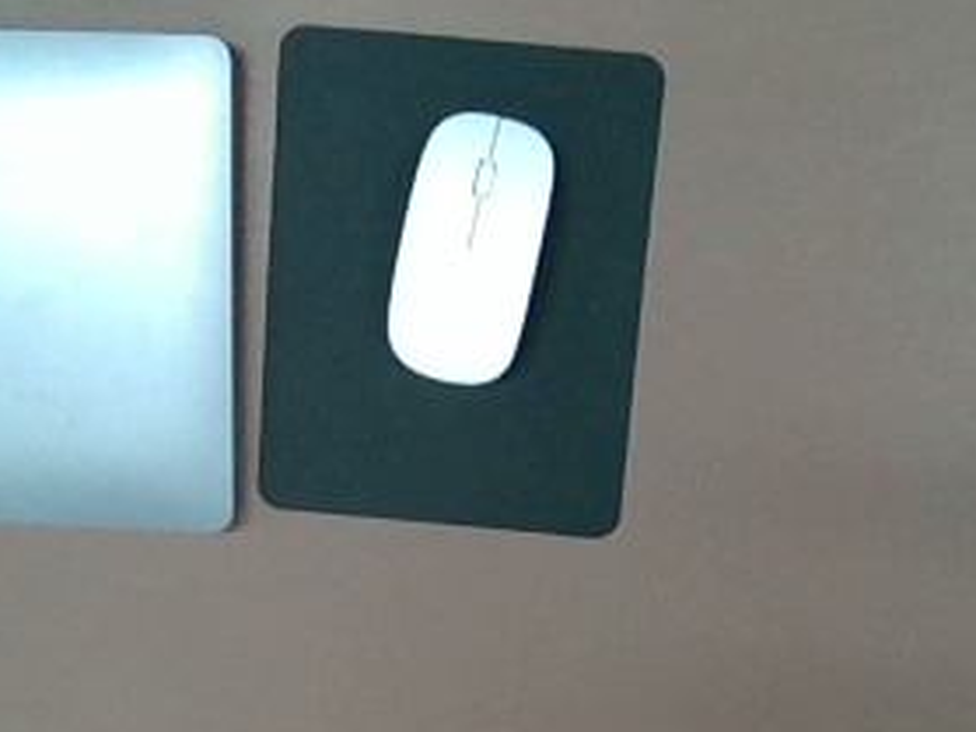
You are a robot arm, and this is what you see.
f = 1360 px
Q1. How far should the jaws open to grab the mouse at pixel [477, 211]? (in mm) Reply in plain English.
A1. In reality, the mouse at pixel [477, 211] is 59 millimeters wide.

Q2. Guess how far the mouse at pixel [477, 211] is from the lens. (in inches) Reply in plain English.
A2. Measured from the camera, the mouse at pixel [477, 211] is 22.3 inches away.

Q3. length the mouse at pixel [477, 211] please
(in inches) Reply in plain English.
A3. Based on the photo, the length of the mouse at pixel [477, 211] is estimated at 4.4 inches.

